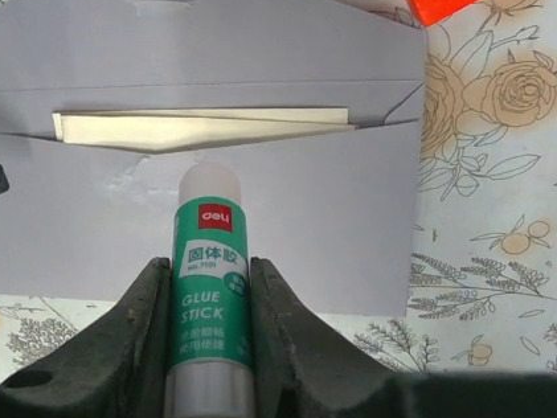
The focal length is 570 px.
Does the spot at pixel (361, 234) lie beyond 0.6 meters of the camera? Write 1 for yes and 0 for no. 0
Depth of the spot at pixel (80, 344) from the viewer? 0.087 meters
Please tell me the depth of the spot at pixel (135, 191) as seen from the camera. 0.260 meters
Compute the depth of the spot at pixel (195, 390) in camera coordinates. 0.109 meters
